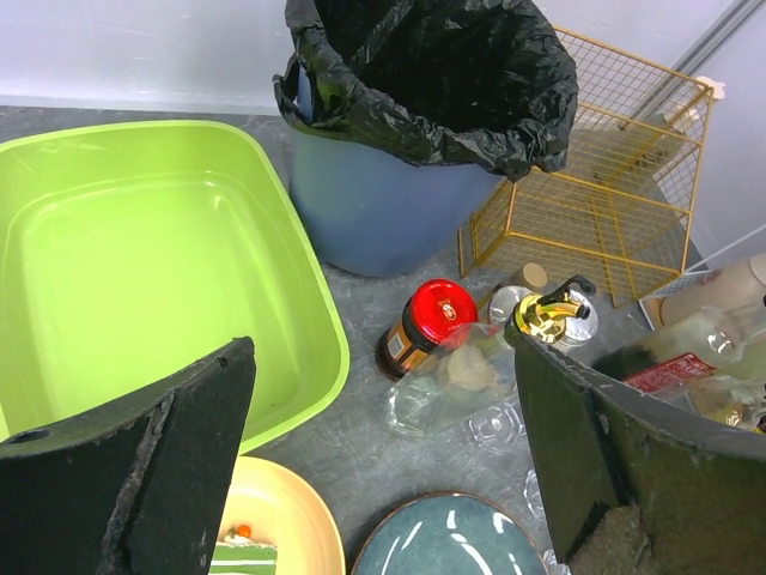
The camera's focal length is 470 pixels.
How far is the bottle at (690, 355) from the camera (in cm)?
48.6
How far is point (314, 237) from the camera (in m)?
0.529
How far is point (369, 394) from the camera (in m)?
0.516
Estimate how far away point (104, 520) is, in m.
0.072
